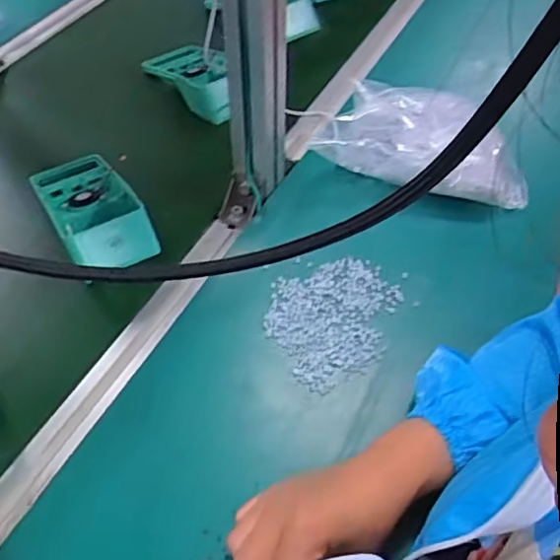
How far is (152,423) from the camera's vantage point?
468 millimetres

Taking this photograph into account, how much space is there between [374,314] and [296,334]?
3.00 inches

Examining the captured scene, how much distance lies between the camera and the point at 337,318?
1.793ft

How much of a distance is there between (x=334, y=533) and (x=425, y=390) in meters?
0.136

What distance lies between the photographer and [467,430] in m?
0.414

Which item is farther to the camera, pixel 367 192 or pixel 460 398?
pixel 367 192

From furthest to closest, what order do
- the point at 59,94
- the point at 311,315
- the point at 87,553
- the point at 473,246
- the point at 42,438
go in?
the point at 59,94
the point at 473,246
the point at 311,315
the point at 42,438
the point at 87,553

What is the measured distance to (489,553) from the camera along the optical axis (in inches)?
11.75

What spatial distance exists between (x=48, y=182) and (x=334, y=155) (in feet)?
1.026

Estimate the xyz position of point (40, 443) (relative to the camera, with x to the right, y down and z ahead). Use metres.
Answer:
(-0.187, 0.127, 0.465)

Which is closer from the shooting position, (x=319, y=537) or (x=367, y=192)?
(x=319, y=537)

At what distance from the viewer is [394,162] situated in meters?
0.631

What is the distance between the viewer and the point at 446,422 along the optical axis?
42.5 cm

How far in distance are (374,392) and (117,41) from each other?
86.2 centimetres

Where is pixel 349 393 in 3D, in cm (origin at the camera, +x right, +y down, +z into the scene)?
(5.8, 9.5, 49.8)

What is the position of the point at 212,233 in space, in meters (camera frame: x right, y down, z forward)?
(-0.070, -0.048, 0.616)

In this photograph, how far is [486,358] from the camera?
45.6cm

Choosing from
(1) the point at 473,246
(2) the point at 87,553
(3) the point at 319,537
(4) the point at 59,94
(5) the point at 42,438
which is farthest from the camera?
(4) the point at 59,94

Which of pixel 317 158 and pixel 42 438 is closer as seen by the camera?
pixel 42 438

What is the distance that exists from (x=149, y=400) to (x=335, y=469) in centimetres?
15.9

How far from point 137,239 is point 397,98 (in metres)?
0.322

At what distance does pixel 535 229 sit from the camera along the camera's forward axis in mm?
631

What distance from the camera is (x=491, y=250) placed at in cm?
61.5
